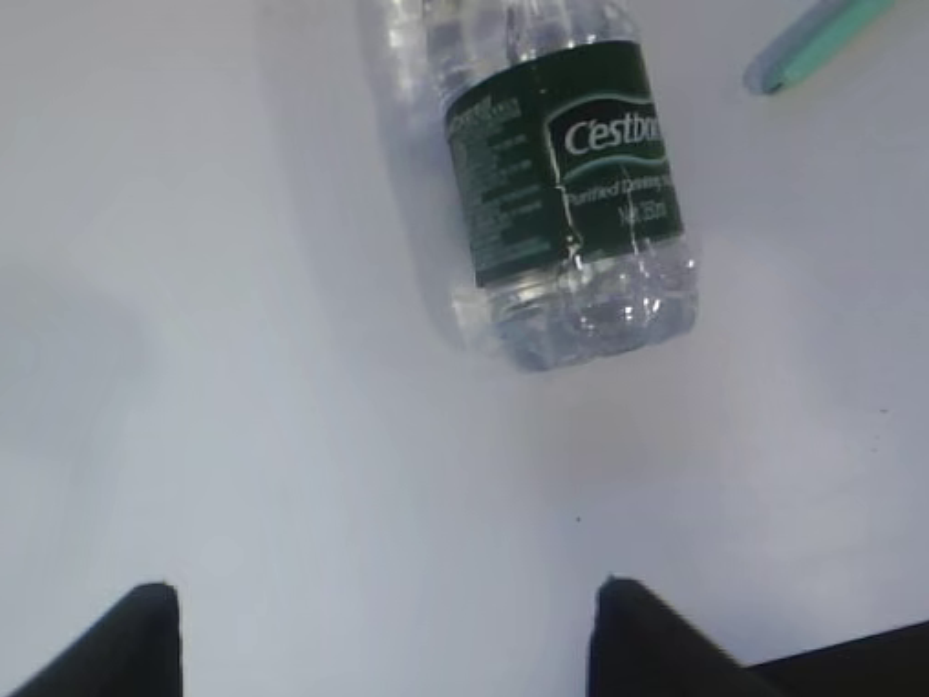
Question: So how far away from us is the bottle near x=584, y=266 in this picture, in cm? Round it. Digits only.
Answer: 24

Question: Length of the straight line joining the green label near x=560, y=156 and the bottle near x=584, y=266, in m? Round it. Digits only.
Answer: 0.03

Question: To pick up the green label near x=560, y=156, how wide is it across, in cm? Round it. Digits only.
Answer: 6

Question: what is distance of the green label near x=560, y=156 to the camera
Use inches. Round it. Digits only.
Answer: 9

